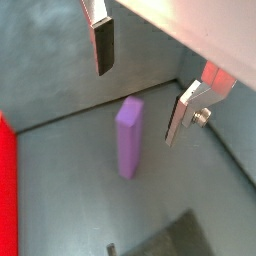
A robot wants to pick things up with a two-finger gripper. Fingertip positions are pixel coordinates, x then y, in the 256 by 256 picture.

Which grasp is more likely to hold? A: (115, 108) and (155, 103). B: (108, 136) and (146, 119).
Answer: B

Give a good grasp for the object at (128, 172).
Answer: [[112, 118], [150, 143]]

